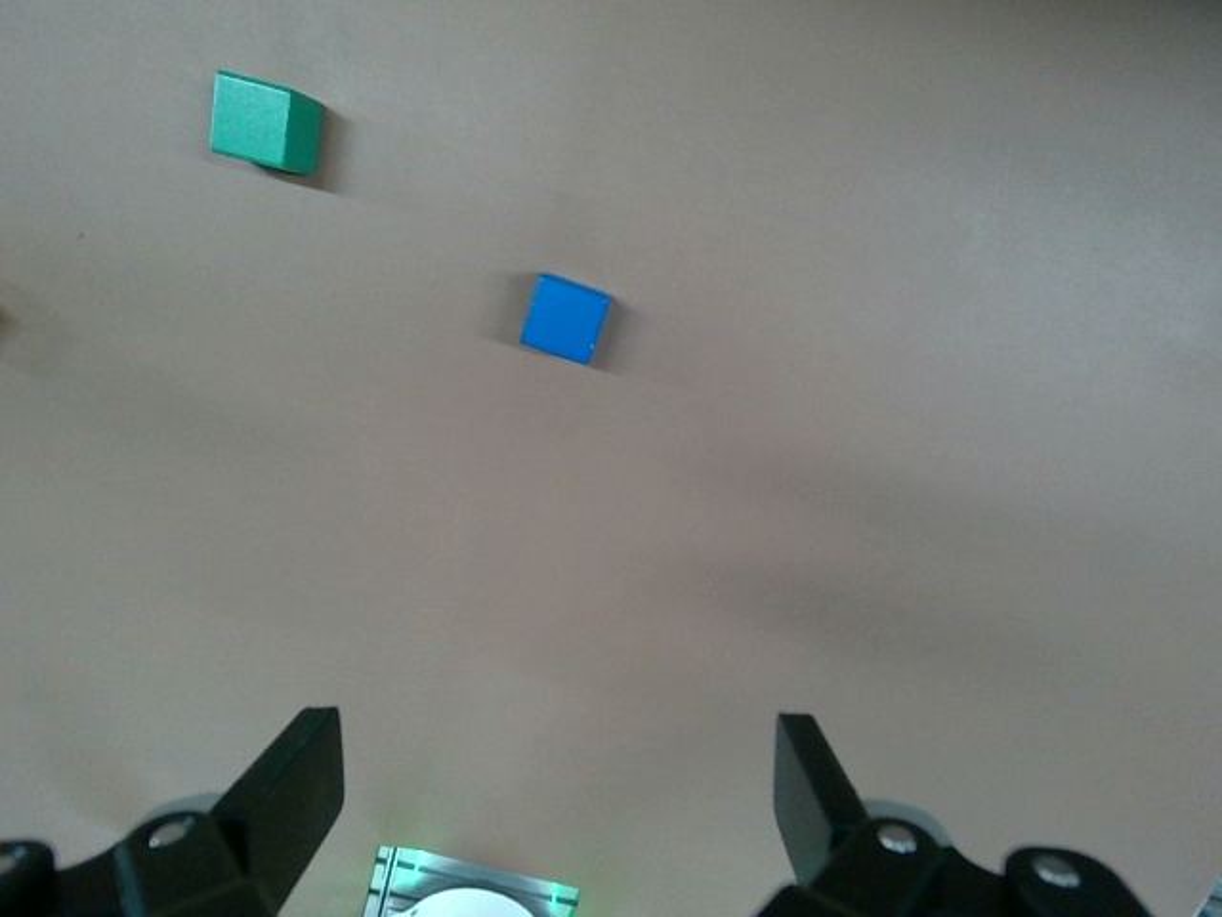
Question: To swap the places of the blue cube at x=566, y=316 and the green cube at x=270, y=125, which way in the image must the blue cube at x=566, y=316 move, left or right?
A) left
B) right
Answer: A)

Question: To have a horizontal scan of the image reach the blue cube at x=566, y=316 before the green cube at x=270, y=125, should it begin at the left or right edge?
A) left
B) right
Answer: B)

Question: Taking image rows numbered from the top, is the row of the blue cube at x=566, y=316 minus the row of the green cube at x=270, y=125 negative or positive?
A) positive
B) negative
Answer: A)

